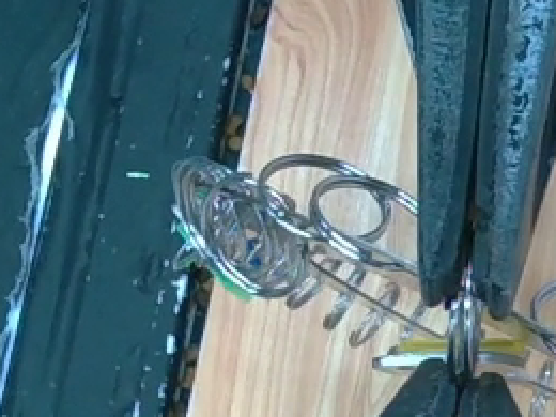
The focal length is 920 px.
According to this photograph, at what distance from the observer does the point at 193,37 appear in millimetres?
414

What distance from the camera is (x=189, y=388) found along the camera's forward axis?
0.385m

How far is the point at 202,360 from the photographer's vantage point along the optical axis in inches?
15.05

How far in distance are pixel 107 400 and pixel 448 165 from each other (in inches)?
11.69

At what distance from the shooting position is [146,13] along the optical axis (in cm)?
41.9

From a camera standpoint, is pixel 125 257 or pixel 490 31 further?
pixel 125 257

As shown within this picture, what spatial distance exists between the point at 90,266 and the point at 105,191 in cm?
3.1

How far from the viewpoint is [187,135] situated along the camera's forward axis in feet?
1.328

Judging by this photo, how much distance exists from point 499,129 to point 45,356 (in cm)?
31.2

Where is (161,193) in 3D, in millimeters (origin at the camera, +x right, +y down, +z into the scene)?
(-45, -5, 401)

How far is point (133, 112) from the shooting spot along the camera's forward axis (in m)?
0.410

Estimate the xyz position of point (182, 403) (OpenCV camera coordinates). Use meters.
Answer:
(-0.036, 0.079, 0.384)

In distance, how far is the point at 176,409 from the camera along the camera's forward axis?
384 millimetres

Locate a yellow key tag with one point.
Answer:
(430, 347)

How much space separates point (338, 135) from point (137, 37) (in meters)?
0.095

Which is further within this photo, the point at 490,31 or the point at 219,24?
the point at 219,24

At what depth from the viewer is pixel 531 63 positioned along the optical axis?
109 mm
